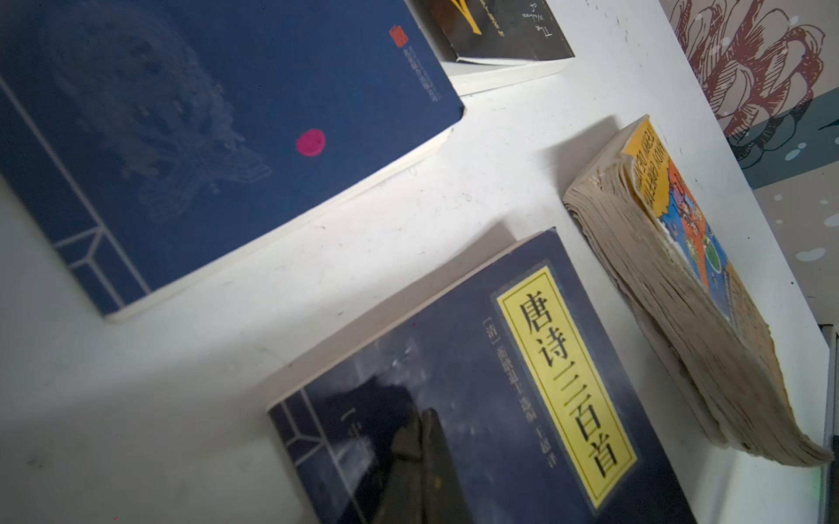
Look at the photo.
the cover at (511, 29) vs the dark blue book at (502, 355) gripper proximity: the dark blue book
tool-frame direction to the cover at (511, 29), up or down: up
